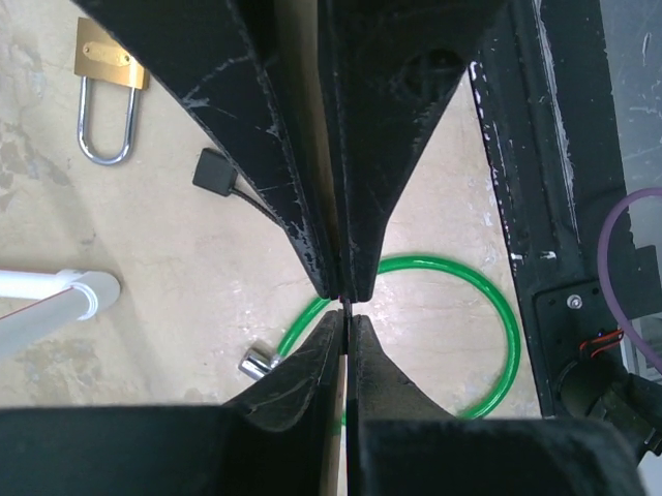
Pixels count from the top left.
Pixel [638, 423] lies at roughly 27.0 centimetres from the camera.
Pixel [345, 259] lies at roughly 10.2 centimetres from the camera.
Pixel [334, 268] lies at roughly 10.9 centimetres from the camera.
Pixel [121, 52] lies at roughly 37.3 centimetres from the camera.
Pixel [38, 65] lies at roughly 39.8 centimetres from the camera.
